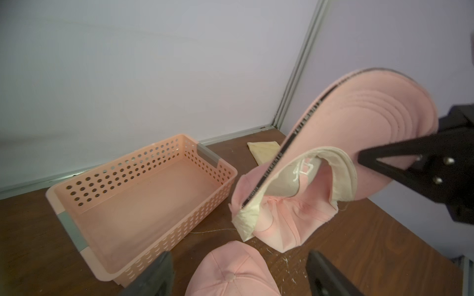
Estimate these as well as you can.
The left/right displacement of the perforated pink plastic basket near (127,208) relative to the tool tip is 9.5 in left.
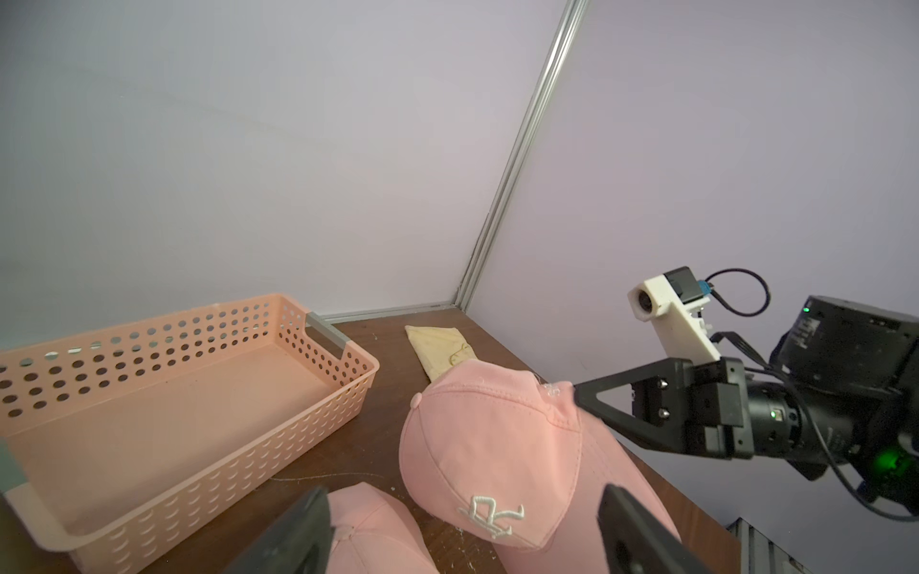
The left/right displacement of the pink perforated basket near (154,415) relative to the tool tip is 13.2 in left.
